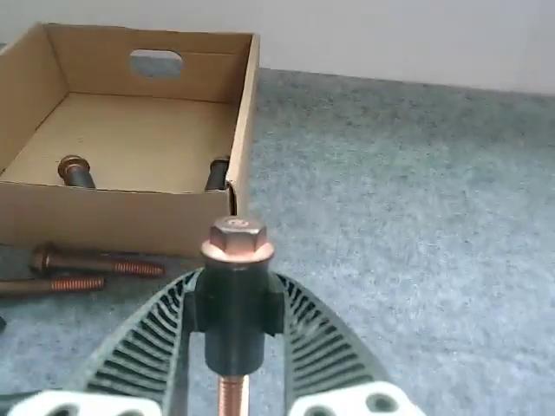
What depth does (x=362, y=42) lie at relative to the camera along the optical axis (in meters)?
0.391

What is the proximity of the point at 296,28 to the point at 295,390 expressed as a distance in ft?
1.231

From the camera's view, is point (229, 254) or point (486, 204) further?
point (486, 204)

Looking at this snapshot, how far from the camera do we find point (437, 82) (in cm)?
41.0

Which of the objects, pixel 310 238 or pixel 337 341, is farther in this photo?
pixel 310 238

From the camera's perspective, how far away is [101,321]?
0.226 meters

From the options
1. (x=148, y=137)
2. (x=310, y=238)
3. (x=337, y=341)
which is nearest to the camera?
(x=337, y=341)

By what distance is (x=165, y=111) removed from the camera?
37.2 cm

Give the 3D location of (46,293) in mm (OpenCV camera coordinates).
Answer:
(-134, 54, 234)

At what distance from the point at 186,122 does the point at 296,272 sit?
0.186 m

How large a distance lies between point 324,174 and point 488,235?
0.413 ft

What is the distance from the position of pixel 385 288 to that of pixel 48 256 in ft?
0.688

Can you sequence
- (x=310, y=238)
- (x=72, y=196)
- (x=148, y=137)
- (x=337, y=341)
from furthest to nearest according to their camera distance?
(x=148, y=137) > (x=310, y=238) > (x=72, y=196) > (x=337, y=341)

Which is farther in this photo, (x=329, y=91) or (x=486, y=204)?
(x=329, y=91)

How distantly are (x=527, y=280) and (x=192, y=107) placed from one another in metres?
0.306

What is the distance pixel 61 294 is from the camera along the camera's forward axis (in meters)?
0.237

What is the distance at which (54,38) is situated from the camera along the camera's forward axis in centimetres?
35.1

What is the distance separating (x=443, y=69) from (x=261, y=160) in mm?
217

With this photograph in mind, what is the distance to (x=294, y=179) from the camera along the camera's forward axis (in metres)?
0.314

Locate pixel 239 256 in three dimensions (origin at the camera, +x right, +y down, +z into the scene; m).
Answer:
(-0.009, 0.015, 0.108)

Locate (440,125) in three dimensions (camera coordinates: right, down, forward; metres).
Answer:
(0.160, -0.073, 0.376)

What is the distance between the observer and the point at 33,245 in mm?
257

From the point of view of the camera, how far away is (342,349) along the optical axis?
89mm
